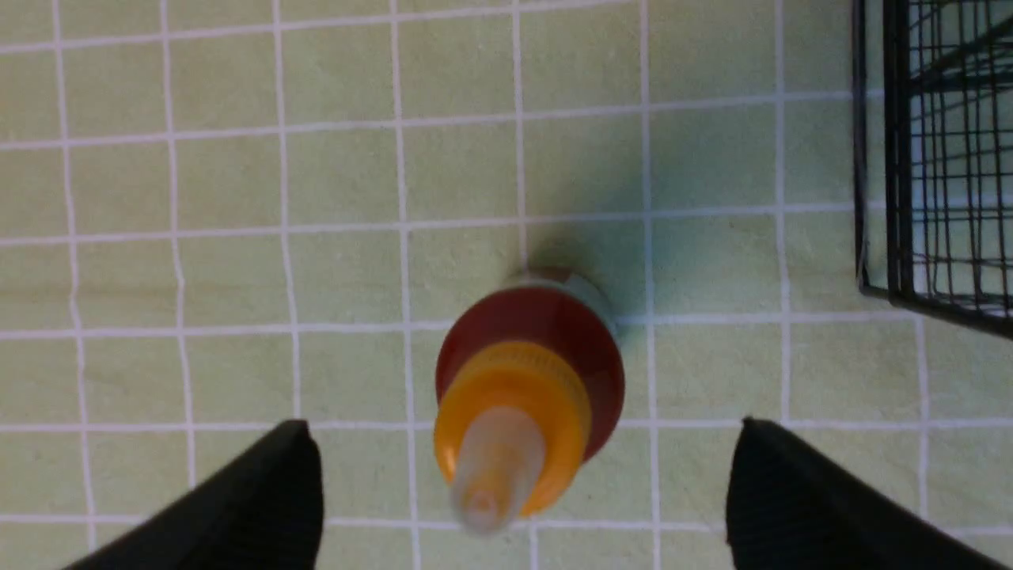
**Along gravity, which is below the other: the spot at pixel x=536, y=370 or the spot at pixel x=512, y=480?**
the spot at pixel x=536, y=370

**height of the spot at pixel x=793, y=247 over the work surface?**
roughly 0.0cm

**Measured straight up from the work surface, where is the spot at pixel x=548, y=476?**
roughly 14.2cm

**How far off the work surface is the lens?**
roughly 27.6cm

